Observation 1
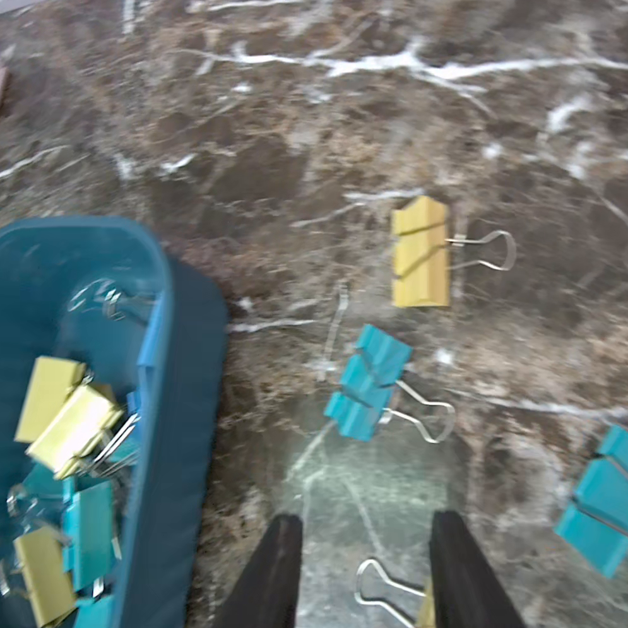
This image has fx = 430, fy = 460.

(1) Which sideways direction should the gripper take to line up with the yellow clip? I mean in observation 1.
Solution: left
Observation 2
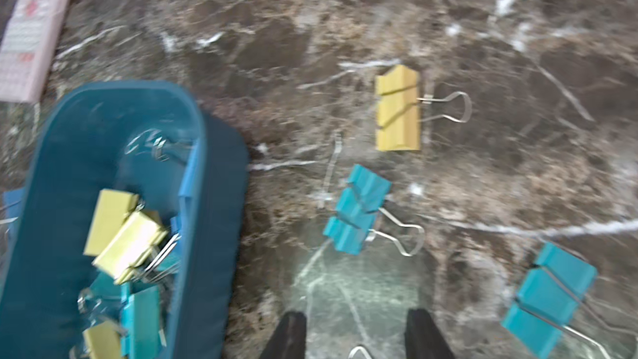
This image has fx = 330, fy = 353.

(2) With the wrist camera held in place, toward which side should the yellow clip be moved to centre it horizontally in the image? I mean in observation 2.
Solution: right
